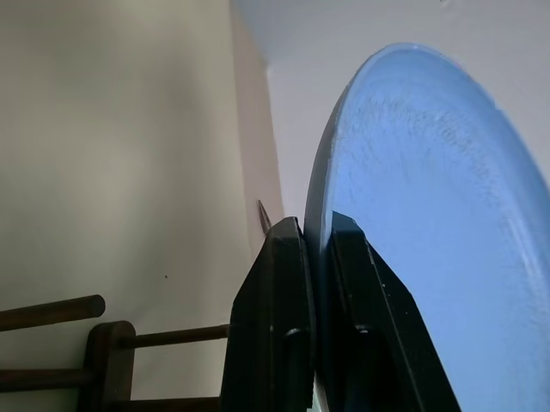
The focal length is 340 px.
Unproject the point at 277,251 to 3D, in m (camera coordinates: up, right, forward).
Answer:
(-0.010, 0.001, 0.072)

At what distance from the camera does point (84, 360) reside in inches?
8.41

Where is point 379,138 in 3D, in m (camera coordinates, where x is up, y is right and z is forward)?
(0.028, 0.044, 0.140)

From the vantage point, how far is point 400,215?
5.59 inches

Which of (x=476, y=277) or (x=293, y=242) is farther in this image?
(x=476, y=277)

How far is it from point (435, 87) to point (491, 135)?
53mm

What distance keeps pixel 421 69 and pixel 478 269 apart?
10.4 centimetres

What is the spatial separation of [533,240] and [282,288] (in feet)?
0.653

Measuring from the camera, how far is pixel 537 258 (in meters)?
0.195

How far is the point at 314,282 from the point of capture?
0.073m

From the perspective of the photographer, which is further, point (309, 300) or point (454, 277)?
point (454, 277)

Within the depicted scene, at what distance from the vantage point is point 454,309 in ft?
0.502

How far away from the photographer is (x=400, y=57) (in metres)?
0.139

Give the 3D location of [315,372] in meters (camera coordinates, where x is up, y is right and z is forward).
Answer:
(-0.034, 0.009, 0.068)

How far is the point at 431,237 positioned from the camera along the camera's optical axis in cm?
15.4

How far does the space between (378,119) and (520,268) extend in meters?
0.132

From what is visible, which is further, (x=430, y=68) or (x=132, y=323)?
(x=132, y=323)

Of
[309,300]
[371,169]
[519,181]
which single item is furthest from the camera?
[519,181]

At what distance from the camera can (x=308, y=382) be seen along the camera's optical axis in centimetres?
6.1

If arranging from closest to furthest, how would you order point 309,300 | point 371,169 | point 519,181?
point 309,300 < point 371,169 < point 519,181

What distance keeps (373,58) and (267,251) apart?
95mm

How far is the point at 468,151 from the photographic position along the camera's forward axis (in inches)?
7.11
